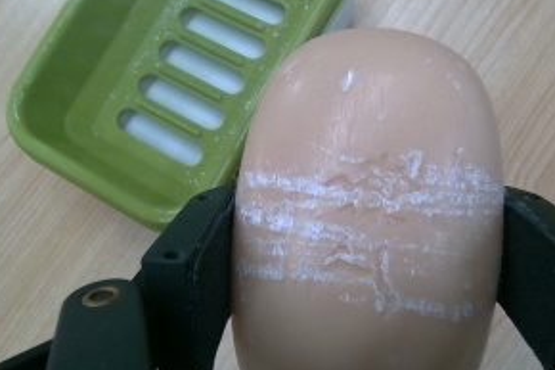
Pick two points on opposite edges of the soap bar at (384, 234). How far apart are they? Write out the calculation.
True span ≈ 5.4 cm
Edge pixels: (234, 230), (500, 238)
Apparent span = √((500 - 234)² + (238 - 230)²) = 266 px
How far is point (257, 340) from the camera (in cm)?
8.2
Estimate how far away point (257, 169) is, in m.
0.083
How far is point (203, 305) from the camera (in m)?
0.074
